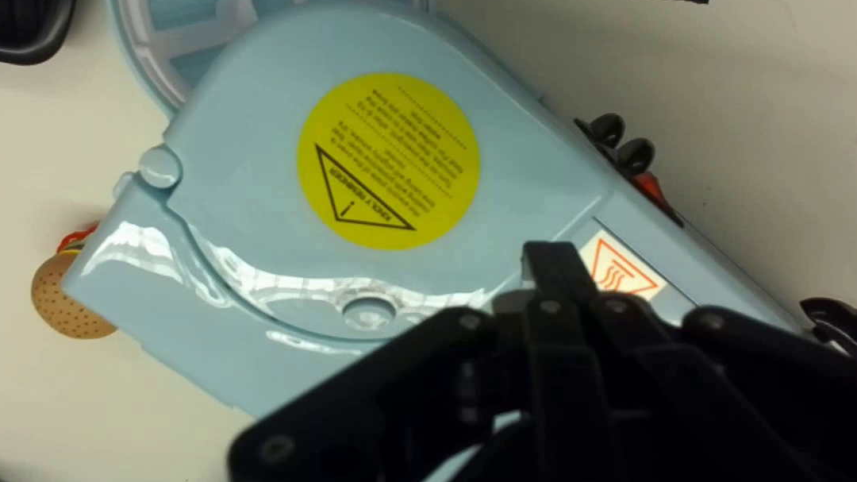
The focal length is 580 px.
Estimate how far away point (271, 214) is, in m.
0.219
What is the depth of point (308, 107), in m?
0.205
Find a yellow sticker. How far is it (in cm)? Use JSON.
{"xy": [389, 146], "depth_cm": 20.8}
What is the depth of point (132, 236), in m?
0.225
